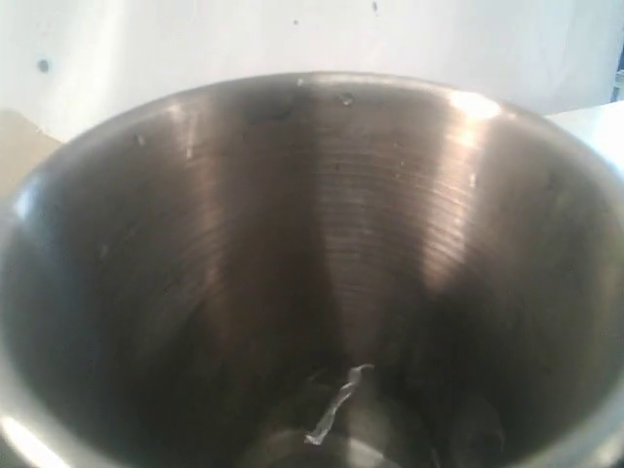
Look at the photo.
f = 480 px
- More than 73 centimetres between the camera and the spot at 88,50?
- No.
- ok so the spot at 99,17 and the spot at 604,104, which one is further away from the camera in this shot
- The spot at 604,104.
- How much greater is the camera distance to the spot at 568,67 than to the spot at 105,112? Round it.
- Around 19 centimetres.
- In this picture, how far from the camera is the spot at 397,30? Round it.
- Around 55 centimetres.
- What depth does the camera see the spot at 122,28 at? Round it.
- Around 45 centimetres.
